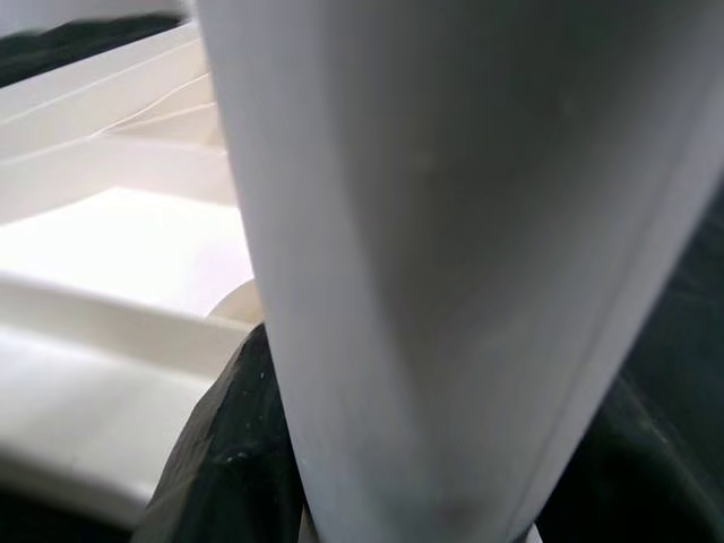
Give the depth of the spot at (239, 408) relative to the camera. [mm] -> I'd say 61mm.
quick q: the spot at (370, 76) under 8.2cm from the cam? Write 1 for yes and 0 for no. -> 1
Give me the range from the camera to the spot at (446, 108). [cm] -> It's about 4.3cm away.
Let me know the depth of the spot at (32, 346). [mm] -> Maybe 165mm.
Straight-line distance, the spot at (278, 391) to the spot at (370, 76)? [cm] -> roughly 4.2cm
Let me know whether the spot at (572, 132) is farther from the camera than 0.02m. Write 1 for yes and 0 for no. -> 1
